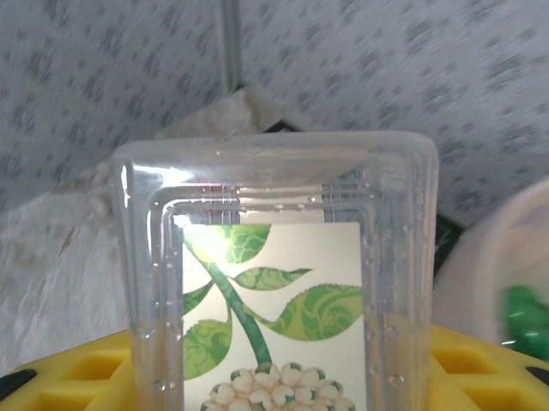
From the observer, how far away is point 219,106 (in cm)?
70.5

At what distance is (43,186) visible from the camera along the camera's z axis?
605mm

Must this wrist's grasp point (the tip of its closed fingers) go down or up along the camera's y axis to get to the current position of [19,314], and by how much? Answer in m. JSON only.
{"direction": "down", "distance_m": 0.107}

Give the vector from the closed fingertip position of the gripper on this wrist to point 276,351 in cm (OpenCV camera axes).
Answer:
(-0.1, -0.9, -3.3)

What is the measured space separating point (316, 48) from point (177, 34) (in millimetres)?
264

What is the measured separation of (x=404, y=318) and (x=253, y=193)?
3.7 cm

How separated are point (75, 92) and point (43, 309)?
34.5 cm

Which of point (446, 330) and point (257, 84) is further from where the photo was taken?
point (257, 84)

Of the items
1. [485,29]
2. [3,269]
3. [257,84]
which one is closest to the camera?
[485,29]

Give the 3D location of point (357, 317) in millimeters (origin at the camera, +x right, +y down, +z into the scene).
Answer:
(15, 21, 62)

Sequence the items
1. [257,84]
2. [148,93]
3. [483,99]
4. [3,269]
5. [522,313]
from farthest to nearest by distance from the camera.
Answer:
[257,84]
[148,93]
[3,269]
[483,99]
[522,313]

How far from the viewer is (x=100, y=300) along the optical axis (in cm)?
44.8

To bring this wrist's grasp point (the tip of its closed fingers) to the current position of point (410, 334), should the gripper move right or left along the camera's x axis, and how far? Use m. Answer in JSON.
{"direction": "right", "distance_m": 0.024}

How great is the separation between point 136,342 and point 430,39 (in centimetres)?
50.2

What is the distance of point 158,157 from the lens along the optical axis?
6.3cm

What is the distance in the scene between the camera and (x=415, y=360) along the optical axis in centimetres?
6.2

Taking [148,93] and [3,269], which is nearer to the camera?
[3,269]

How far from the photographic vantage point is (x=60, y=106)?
547 mm

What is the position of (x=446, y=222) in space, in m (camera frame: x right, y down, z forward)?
(0.253, 0.024, 0.495)

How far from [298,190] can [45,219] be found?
58.7cm

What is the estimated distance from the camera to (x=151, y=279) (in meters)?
0.063

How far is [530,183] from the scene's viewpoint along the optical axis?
447 millimetres

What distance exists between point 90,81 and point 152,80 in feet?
0.382

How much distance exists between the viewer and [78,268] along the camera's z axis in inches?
18.67

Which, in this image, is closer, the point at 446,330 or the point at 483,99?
the point at 446,330

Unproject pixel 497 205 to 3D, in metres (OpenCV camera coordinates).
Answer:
(0.334, -0.001, 0.499)

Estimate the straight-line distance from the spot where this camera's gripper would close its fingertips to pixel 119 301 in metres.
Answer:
0.422
